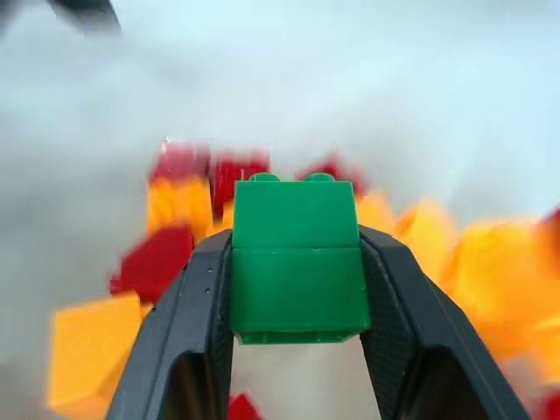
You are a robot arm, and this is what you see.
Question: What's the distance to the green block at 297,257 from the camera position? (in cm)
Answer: 8.3 cm.

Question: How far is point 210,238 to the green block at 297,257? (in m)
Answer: 0.023 m.

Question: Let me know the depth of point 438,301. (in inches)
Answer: 2.5 in.

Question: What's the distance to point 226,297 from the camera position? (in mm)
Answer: 73 mm.

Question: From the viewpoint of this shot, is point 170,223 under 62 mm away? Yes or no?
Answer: No.

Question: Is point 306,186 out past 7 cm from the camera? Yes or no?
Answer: Yes.

